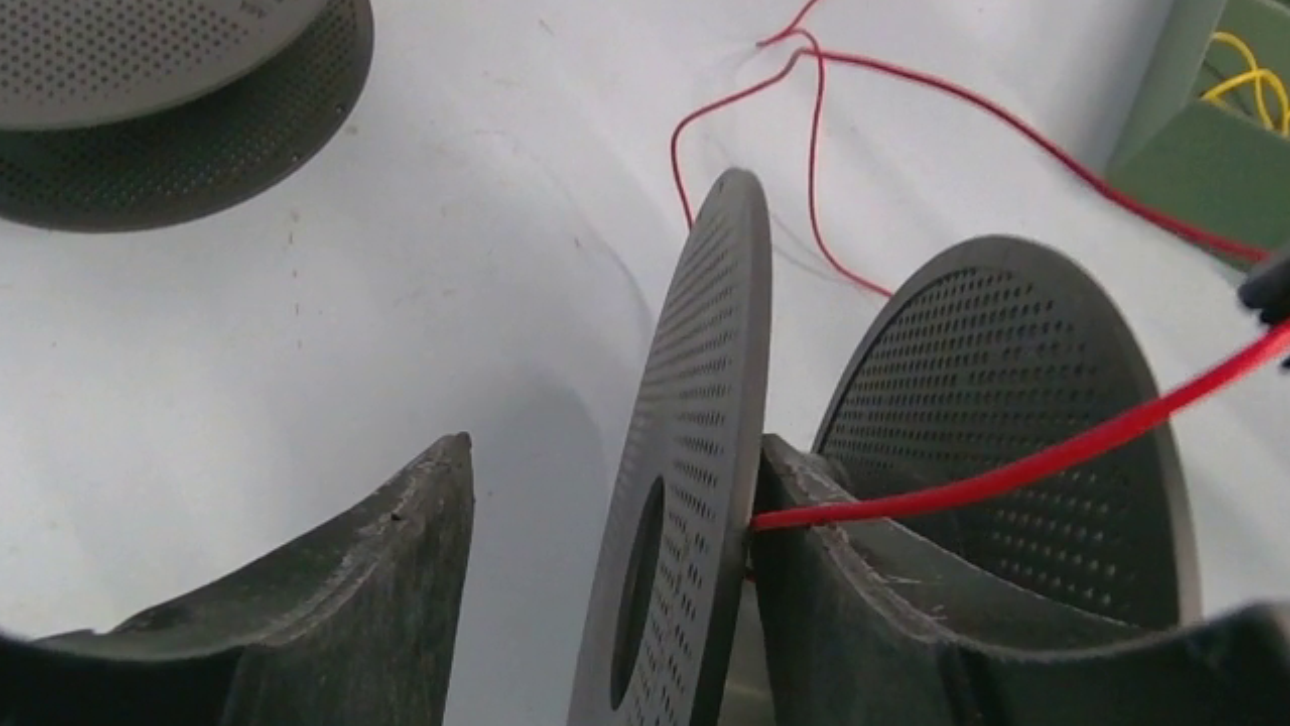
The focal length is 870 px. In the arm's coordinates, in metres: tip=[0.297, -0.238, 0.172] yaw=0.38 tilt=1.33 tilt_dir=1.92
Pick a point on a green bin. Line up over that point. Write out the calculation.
Green bin: at (1210, 146)
Going straight down, the gripper lands at: (551, 619)
Gap right in the picture: about 0.267 m
Gap up in the picture: about 0.189 m
Picture right, in the arm's axes = (cos(yaw), sin(yaw)) = (cos(0.38), sin(0.38)) = (0.929, 0.371)
Picture up, in the arm's axes = (-sin(yaw), cos(yaw)) = (-0.371, 0.929)
Move = gap right * picture right + gap up * picture up = 0.267 * (0.929, 0.371) + 0.189 * (-0.371, 0.929) = (0.178, 0.275) m
New position = tip + move = (0.297, -0.238) + (0.178, 0.275) = (0.475, 0.037) m
Distance to move = sqrt(0.178^2 + 0.275^2) = 0.328 m
Lined up already (within 0.02 m)? 0.328 >= 0.02, so no
